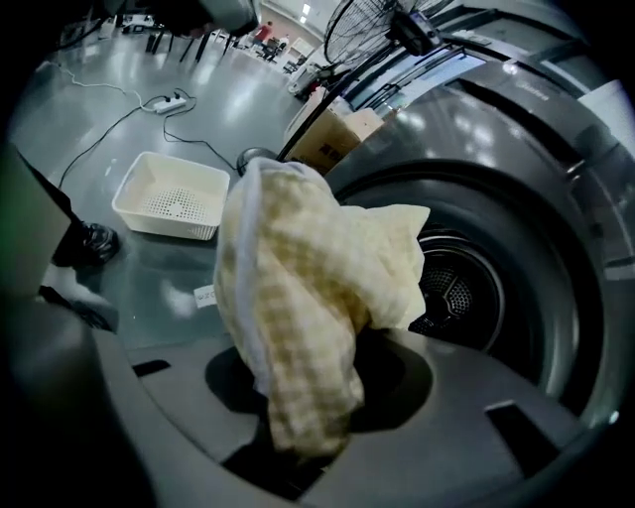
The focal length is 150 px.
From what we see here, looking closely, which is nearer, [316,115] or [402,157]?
[402,157]

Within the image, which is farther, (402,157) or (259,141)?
(259,141)

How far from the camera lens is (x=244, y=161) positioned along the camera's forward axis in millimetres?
710

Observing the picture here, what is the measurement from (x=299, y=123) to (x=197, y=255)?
1072mm

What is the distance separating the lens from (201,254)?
468mm

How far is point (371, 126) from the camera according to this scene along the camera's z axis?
93.4 centimetres

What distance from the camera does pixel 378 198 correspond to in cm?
17.0

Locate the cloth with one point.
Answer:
[307, 288]

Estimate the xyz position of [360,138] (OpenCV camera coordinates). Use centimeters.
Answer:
(29.1, -78.2, 91.7)

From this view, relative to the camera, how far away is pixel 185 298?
0.380 metres

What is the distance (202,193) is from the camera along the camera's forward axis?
0.530 metres

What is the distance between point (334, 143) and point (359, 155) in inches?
35.61

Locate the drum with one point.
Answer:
(467,288)

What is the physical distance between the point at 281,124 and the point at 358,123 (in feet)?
2.544

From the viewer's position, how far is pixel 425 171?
126 millimetres

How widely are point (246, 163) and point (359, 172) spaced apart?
0.781m

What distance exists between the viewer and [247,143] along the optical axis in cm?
83.0

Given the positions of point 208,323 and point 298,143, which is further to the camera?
point 298,143

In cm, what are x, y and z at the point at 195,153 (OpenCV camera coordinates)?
(-63.2, -48.0, 55.6)
